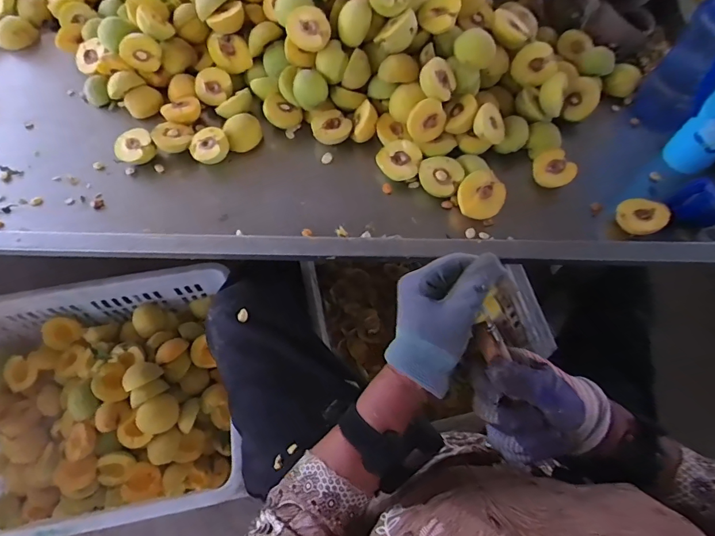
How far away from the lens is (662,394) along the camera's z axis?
899 millimetres

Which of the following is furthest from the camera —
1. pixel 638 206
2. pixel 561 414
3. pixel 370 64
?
pixel 370 64

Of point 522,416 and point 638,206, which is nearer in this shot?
point 522,416

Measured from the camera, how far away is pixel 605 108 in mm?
804

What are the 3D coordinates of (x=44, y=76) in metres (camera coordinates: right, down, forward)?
(-0.569, -0.347, 0.795)

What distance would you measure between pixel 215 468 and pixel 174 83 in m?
0.69

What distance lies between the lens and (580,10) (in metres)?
0.82

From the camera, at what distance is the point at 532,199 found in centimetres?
72.7

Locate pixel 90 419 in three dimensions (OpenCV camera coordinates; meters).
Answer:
(-0.448, 0.254, 0.733)

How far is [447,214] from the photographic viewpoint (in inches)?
25.75

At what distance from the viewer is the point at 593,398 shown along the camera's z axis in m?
0.38

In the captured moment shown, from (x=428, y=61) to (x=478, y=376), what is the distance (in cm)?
49.8

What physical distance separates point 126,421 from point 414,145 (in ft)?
2.11

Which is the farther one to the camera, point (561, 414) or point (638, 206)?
point (638, 206)

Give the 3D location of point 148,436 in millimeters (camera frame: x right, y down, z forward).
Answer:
(-347, 279, 724)

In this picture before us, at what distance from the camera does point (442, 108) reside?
2.120ft

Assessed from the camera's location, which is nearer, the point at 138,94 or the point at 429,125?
the point at 429,125

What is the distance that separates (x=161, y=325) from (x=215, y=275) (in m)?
0.17

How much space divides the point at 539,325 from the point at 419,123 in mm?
387

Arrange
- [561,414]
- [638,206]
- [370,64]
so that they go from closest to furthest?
[561,414] → [638,206] → [370,64]

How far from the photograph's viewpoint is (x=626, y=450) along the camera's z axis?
1.227ft

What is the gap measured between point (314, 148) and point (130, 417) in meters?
0.54

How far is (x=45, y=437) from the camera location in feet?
2.66
